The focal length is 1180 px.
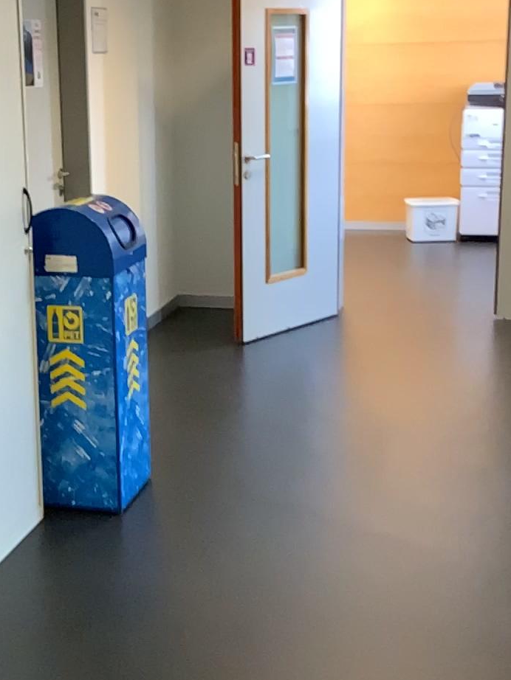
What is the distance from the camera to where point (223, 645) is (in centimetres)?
322

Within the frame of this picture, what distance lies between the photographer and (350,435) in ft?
16.2

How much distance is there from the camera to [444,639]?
10.7ft

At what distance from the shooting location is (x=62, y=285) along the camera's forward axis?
12.8ft

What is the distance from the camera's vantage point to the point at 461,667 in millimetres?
3117

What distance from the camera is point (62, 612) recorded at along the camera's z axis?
340 centimetres

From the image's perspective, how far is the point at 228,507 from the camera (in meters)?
4.19

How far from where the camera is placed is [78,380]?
3.94 metres
